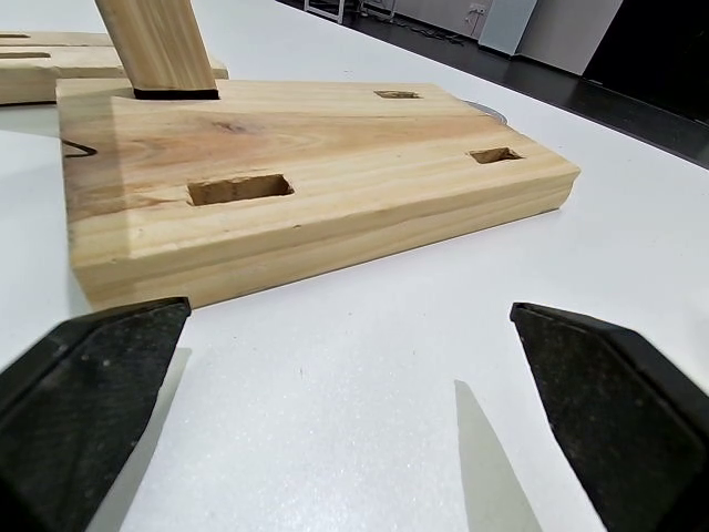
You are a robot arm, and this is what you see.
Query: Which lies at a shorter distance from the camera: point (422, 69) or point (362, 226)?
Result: point (362, 226)
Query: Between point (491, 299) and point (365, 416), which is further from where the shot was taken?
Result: point (491, 299)
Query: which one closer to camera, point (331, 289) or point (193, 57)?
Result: point (331, 289)
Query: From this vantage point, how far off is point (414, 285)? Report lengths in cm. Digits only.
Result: 14.0
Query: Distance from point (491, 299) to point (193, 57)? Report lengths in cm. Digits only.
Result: 17.3
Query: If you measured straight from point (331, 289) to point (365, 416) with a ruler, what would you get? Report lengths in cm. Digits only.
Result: 5.0
